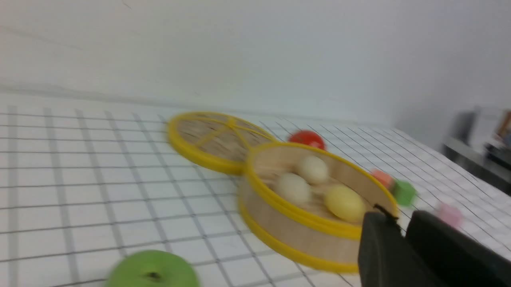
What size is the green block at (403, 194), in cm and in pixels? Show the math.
Physical size ~ 4.3 cm
Edges: (401, 204), (407, 181)
Size in pixels = sqrt((407 - 401)**2 + (204 - 181)**2) = 24 px
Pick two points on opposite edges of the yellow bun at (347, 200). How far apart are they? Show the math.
Physical size ~ 4.4 cm
Edges: (337, 216), (354, 191)
Size in pixels = sqrt((354 - 337)**2 + (216 - 191)**2) = 30 px
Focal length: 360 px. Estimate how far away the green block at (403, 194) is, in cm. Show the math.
Depth = focal length * physical size / size in pixels = 360 * 4.3 / 24 = 64.5 cm
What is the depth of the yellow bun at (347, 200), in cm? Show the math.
Depth = focal length * physical size / size in pixels = 360 * 4.4 / 30 = 52.8 cm
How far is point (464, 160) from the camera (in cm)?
133.0
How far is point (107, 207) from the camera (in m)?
0.428
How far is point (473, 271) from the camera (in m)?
0.085
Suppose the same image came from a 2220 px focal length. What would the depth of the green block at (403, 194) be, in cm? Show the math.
Depth = focal length * physical size / size in pixels = 2220 * 4.3 / 24 = 397.8 cm
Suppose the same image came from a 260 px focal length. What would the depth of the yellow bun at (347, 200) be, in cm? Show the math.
Depth = focal length * physical size / size in pixels = 260 * 4.4 / 30 = 38.1 cm
